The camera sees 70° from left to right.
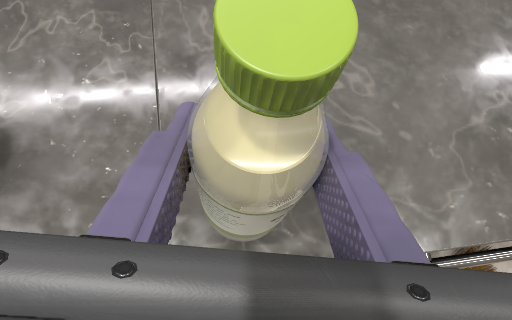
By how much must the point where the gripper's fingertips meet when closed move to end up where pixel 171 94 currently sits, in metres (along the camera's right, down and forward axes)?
(-0.083, -0.048, 0.157)

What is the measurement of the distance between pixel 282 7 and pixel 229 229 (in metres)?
0.155

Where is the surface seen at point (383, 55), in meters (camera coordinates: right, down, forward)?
(0.141, -0.115, 0.405)

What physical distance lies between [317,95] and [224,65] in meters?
0.024

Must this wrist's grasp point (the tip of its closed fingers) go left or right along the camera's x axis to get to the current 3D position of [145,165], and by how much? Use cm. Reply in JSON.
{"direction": "left", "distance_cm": 3.7}

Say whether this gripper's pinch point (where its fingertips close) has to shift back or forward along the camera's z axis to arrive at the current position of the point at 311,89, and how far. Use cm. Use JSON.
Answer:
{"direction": "back", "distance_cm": 12.2}

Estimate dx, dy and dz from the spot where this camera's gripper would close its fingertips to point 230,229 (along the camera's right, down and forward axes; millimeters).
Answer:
(-14, 58, 8)

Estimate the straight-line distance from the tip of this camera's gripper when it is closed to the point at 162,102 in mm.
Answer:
183

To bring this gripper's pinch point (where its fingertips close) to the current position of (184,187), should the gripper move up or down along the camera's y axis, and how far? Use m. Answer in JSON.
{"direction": "down", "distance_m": 0.029}

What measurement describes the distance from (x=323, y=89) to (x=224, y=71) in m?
0.024

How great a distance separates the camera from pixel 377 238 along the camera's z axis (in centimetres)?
10.7

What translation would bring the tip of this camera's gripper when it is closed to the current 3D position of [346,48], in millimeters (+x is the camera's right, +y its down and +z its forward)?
(22, -8, -125)

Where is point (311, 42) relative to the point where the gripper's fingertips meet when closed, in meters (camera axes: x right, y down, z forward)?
(0.014, -0.009, -0.125)

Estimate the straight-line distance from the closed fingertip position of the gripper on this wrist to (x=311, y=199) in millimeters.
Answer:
157

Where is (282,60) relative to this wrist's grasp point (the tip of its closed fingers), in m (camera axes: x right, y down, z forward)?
(0.007, -0.004, -0.128)

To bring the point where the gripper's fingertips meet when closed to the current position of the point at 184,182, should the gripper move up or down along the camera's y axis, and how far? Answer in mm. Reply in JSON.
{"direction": "down", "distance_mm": 27}

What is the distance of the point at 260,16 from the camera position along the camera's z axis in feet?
0.273

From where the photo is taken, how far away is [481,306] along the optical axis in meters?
0.073

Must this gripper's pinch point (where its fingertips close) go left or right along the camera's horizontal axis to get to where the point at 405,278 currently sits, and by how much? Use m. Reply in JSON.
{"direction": "right", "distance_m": 0.033}

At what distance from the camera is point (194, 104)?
0.645ft
